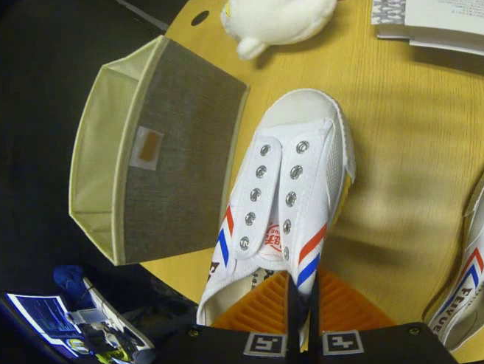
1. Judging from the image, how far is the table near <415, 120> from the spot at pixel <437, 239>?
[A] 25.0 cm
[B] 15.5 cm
B
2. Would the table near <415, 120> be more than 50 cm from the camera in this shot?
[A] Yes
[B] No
B
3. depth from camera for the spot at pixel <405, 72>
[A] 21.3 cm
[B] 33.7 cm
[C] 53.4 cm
A
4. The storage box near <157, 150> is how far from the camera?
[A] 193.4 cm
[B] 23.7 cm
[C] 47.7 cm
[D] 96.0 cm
B
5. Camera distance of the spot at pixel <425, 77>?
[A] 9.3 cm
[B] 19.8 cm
B
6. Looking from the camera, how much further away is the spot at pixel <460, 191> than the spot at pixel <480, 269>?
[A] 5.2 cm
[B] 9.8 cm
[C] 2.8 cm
A
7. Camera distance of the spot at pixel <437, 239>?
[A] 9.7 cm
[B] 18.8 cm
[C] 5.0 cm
B
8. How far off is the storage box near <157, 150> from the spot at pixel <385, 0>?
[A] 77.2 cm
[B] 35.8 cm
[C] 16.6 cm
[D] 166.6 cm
B
